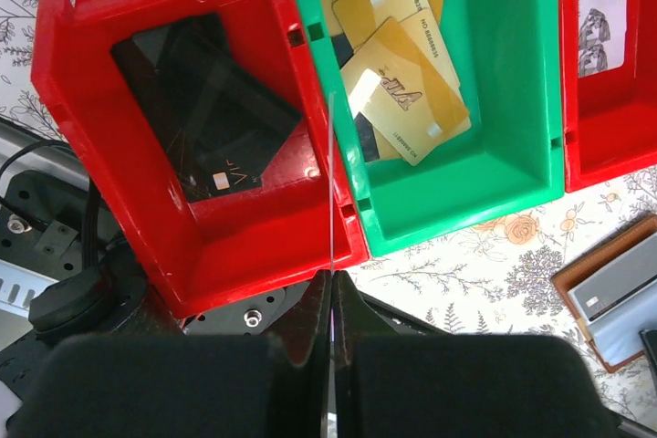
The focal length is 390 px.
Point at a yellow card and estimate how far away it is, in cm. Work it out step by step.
Location: (401, 95)
Edges: (359, 50), (438, 143)
Size in pixels = √((438 - 359)² + (143 - 50)²) = 122 px
Physical size ≈ 8.4 cm
Depth = focal length × physical size / size in pixels = 390 × 8.4 / 122 = 26.9 cm
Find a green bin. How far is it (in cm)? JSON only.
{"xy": [490, 173], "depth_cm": 26.0}
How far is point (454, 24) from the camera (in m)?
0.253
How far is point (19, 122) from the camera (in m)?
0.244
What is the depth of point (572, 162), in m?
0.222
